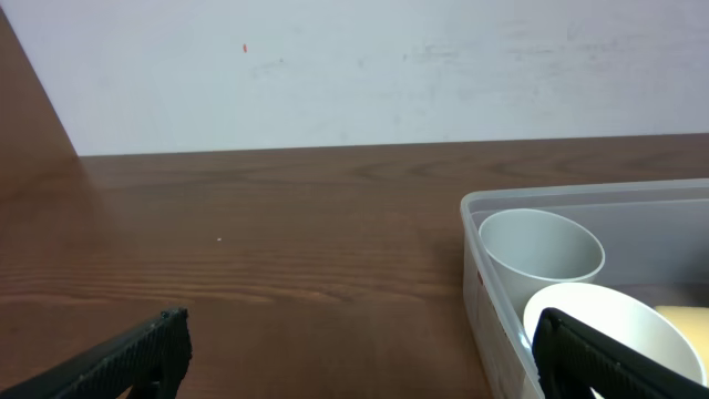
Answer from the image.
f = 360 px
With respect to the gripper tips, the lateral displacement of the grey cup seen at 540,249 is 5.5 in right.
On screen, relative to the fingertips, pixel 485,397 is lower.
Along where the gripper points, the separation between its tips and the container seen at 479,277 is 4.1 in.
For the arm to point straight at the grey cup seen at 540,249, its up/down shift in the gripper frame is 3.3 in down.
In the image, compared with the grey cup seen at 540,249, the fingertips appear lower.
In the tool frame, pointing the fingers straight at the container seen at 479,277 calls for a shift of 2.9 in right and 2.6 in down.
